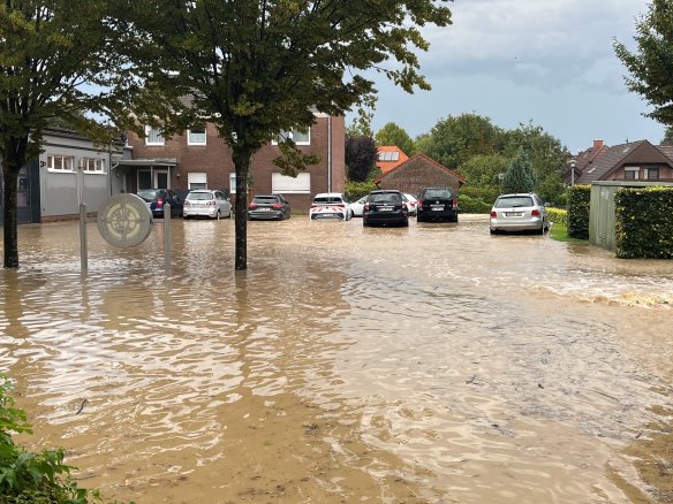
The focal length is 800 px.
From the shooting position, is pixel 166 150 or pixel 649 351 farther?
pixel 166 150

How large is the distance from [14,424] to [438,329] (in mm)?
6075

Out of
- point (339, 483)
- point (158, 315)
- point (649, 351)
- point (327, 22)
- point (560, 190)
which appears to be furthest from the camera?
point (560, 190)

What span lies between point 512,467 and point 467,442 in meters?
0.48

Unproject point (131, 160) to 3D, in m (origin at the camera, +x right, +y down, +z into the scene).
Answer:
(-11.42, -5.11, 44.64)

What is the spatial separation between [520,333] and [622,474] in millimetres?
4364

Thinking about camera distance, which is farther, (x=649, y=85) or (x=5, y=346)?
(x=649, y=85)

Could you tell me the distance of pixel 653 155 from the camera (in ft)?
196

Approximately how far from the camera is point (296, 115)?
14.8 m

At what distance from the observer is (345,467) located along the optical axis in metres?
4.66

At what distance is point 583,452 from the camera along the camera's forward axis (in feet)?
16.2

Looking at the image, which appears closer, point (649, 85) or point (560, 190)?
point (649, 85)

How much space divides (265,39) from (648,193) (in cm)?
919

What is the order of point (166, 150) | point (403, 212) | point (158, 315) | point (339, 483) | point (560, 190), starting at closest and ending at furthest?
point (339, 483) < point (158, 315) < point (403, 212) < point (166, 150) < point (560, 190)

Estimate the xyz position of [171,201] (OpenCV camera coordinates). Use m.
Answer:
(-8.01, -2.43, 38.71)

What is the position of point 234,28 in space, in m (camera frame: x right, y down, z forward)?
(-1.74, -3.82, 13.64)

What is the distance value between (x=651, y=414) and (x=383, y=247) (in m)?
15.4

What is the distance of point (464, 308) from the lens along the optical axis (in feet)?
34.8

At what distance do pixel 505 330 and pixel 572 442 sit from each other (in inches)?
155

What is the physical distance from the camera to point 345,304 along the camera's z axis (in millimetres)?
11063

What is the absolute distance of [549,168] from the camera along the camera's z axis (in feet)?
223

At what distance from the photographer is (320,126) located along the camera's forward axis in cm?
4884

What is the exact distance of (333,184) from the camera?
165ft
